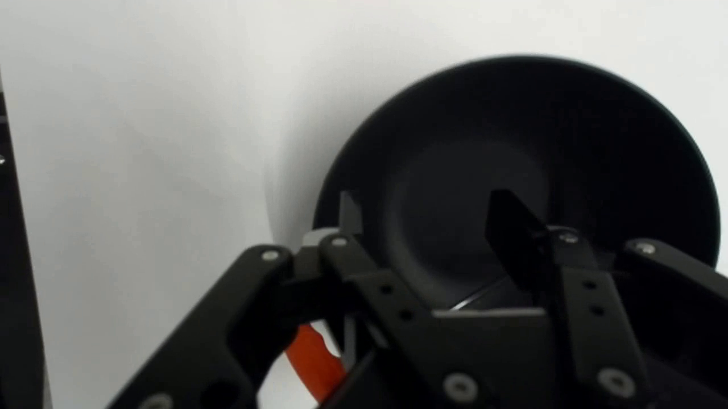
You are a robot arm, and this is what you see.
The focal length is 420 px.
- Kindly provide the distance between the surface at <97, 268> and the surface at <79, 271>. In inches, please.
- Roughly 0.4 inches in a straight line.
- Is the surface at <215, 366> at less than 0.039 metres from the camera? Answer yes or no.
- no
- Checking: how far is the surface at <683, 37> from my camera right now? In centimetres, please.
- Close to 26.1 centimetres.
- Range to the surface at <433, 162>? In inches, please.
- About 9.8 inches from the camera.
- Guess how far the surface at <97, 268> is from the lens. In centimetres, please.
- Somewhere near 23.7 centimetres.
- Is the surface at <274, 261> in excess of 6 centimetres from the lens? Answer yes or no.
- yes
